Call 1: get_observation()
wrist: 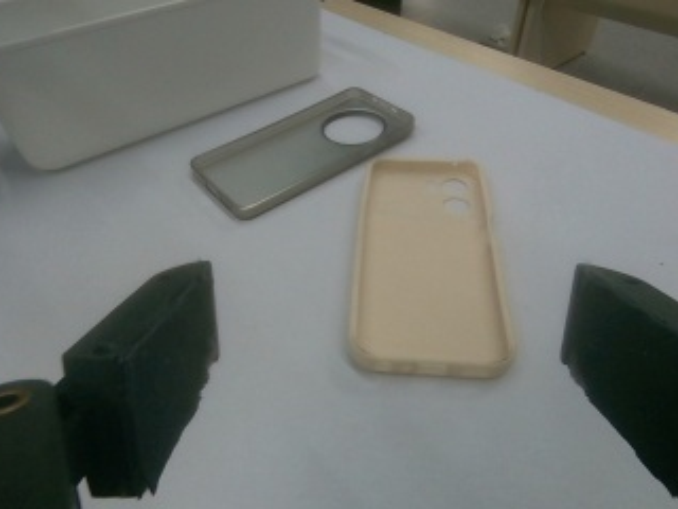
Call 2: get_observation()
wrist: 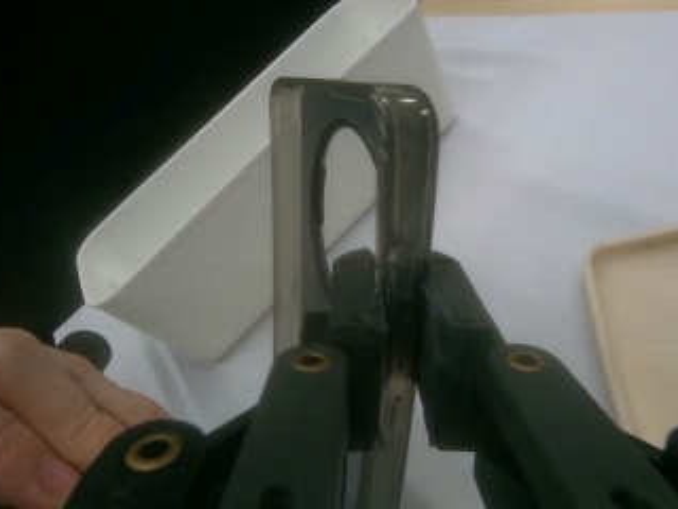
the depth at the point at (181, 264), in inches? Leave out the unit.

10.8

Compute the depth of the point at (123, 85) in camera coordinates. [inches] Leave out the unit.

25.0

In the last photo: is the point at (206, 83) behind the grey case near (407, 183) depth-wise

yes

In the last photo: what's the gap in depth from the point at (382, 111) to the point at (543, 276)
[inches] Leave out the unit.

5.9

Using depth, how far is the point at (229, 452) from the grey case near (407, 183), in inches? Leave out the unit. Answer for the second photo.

2.2

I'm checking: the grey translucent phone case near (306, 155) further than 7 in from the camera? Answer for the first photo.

yes

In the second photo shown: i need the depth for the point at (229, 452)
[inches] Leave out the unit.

2.4

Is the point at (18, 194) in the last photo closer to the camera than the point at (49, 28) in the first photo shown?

no

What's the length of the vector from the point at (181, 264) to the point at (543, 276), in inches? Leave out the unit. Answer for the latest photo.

8.0

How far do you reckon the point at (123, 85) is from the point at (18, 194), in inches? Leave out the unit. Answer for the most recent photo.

7.8

